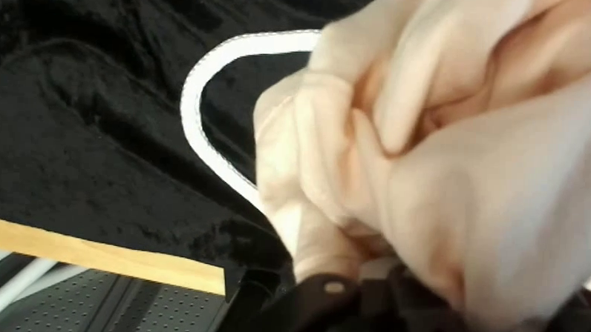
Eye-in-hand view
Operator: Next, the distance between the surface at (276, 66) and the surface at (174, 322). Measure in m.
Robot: ~1.013 meters
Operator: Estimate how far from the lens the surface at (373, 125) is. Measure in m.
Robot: ~0.129 meters
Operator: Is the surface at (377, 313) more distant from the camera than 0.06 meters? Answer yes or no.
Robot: yes
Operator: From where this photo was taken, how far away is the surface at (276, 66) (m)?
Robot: ~0.380 meters
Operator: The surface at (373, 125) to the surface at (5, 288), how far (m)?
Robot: ~1.139 meters
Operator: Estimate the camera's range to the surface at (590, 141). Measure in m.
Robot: ~0.106 meters
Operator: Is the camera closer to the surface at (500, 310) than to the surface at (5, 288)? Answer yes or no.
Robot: yes
